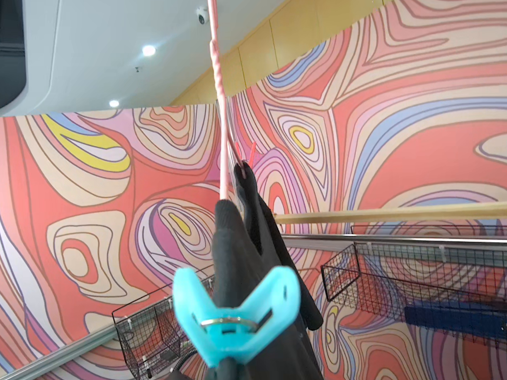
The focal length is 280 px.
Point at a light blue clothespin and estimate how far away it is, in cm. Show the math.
Location: (255, 330)
Endpoints: (176, 318), (297, 315)
Apparent size = √((297 - 176)² + (318 - 315)²) = 121 px
Actual size ≈ 3.6 cm
Distance from the camera = focal length · actual size / apparent size = 280 · 3.6 / 121 = 8.3 cm
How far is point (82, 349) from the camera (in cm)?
72.2
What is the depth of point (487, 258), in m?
0.510
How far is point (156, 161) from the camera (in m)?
0.866
